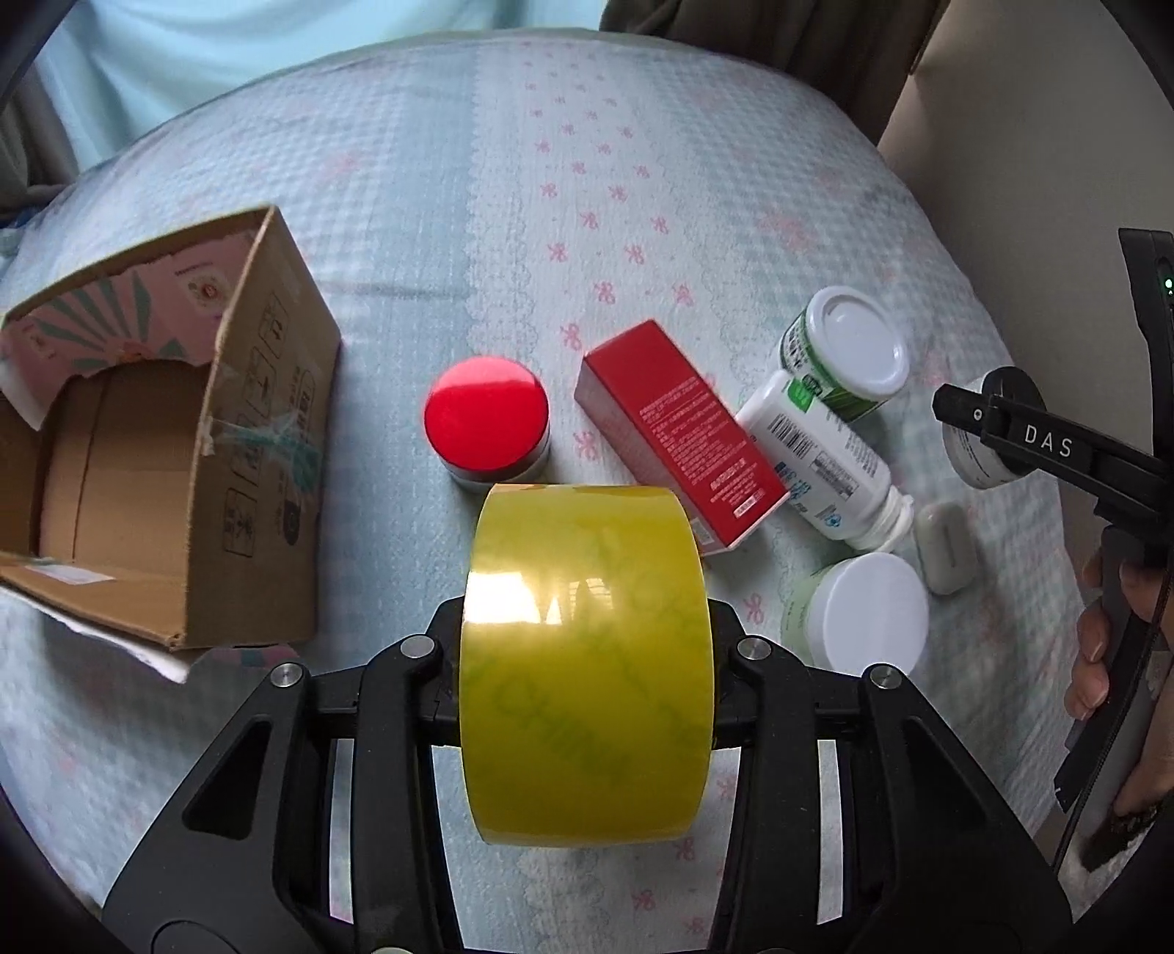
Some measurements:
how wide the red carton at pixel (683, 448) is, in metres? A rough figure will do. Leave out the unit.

0.05

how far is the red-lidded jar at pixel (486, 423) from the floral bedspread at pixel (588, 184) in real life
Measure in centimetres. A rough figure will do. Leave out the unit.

21

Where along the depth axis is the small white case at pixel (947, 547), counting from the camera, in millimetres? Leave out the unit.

203

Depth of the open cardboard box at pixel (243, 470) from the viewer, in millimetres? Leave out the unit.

123

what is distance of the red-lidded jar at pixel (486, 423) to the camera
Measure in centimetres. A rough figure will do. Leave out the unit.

18

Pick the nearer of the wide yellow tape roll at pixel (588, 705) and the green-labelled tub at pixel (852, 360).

wide yellow tape roll

